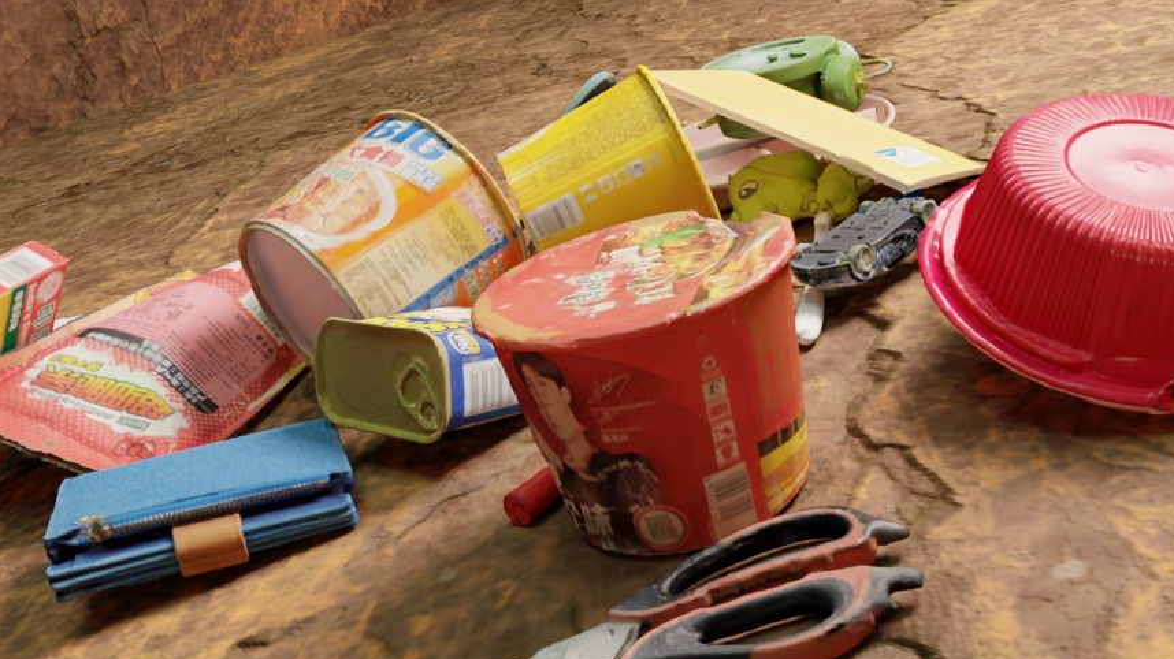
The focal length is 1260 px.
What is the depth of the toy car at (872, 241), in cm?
72.1
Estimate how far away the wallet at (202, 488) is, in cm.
60.8
